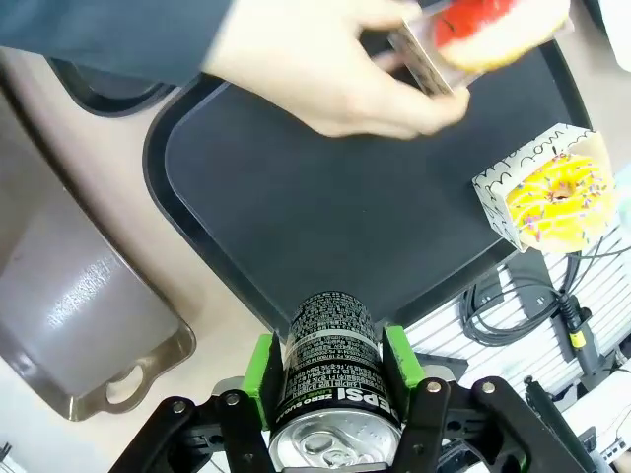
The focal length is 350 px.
Based on this photo, what's the distance between point (73, 410) and point (580, 424)? In cm, please. Answer in JSON. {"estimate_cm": 101.9}
Based on this photo, what's the distance between point (277, 403) and point (569, 171)? In cm, please. Answer in JSON. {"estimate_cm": 25.7}
Based on this photo, what's the distance between point (580, 90) and point (91, 130)? In cm, please. Answer in JSON. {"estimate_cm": 43.0}
What's the depth of point (580, 90) in this frame? In cm, please. Answer in JSON. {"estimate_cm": 24.0}
As seen in the photo, which lies farther from the camera: point (64, 120) or point (580, 424)? Answer in JSON. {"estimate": "point (580, 424)"}
